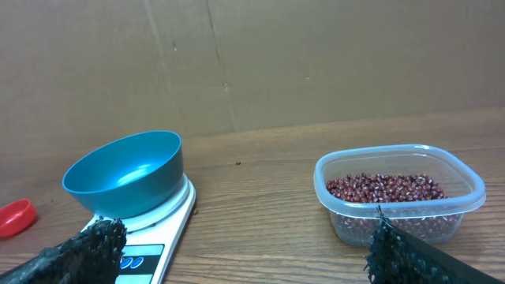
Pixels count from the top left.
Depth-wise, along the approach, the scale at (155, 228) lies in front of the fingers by 19.0cm.
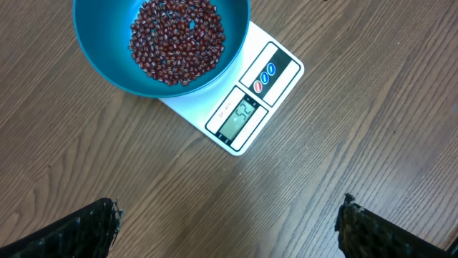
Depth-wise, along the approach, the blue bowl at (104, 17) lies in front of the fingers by 20.9cm.
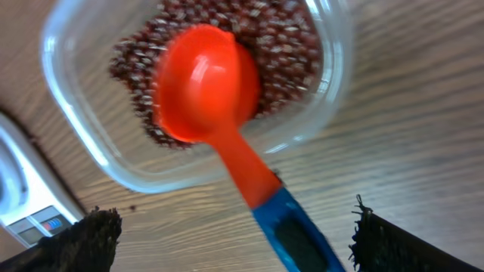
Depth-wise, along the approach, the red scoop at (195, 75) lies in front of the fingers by 7.3cm.
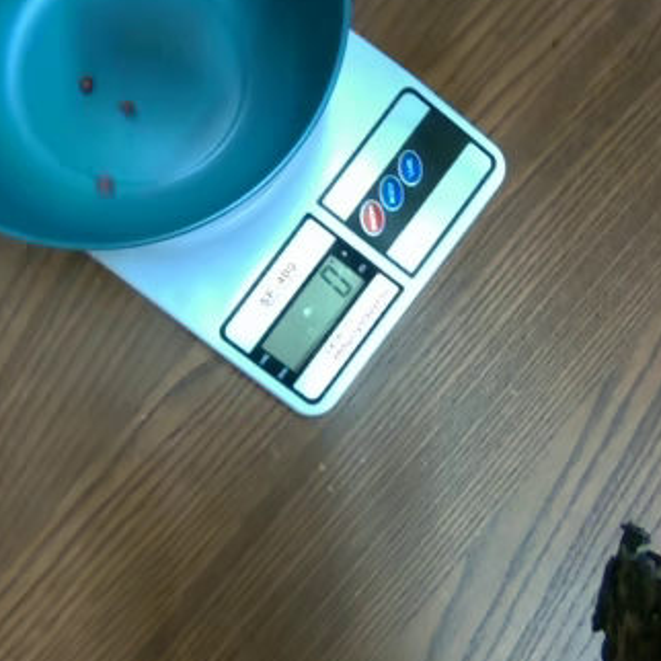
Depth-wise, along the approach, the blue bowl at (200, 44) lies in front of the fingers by 24.1cm.
